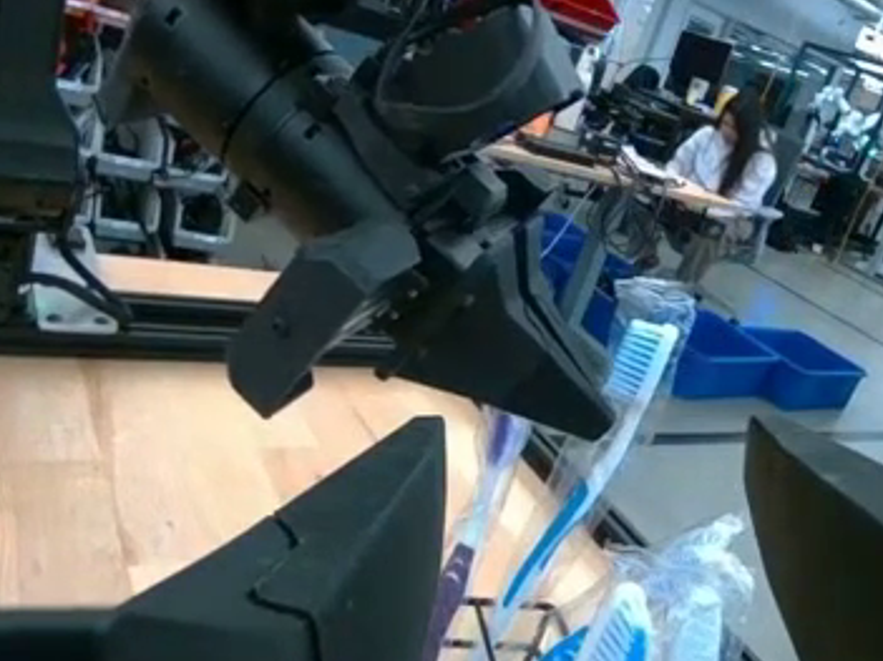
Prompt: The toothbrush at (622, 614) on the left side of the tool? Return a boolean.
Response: false

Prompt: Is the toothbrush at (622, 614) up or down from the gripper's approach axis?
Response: down

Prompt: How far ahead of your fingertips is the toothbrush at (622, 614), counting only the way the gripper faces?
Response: about 2.7in

